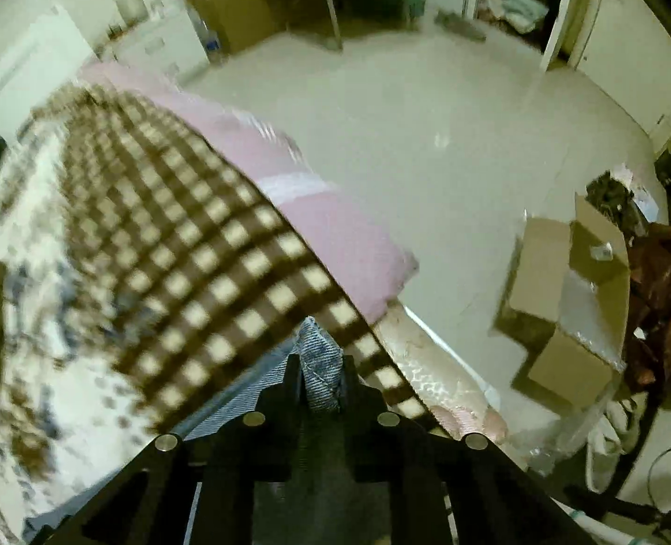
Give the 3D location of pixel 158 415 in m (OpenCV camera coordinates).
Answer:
(-0.116, 0.094, 0.147)

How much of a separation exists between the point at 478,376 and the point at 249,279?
28.28 inches

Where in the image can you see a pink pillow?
[313, 191]

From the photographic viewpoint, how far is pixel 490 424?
0.188 m

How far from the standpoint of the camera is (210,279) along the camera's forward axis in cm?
18.0

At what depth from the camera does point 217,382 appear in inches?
6.13

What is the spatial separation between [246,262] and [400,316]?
12.0 centimetres

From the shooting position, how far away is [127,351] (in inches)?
6.24

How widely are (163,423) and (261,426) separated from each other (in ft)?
0.442

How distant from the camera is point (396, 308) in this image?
218mm

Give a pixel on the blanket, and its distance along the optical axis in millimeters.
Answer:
(210,271), 183 millimeters

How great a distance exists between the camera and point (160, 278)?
6.99 inches

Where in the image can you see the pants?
(320, 374)

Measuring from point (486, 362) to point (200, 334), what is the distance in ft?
2.452

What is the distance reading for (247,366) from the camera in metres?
0.161

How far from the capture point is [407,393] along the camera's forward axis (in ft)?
0.581

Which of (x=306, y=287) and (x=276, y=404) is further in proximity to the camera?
(x=306, y=287)

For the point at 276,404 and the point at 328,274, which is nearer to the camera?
the point at 276,404

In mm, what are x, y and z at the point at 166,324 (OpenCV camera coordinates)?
(-112, 34, 167)
